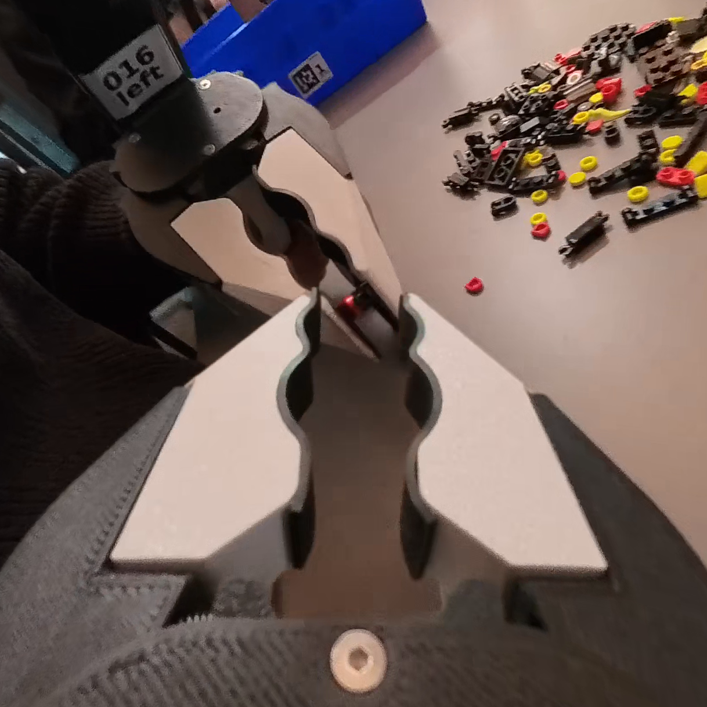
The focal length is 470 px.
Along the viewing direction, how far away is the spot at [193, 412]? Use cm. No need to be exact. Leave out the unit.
9

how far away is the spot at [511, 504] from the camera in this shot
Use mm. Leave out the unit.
72

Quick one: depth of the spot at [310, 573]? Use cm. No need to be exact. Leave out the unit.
21

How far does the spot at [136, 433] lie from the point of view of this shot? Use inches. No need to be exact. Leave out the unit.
3

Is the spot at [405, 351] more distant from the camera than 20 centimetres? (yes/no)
No.

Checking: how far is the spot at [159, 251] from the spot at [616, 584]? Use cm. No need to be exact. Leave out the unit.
18

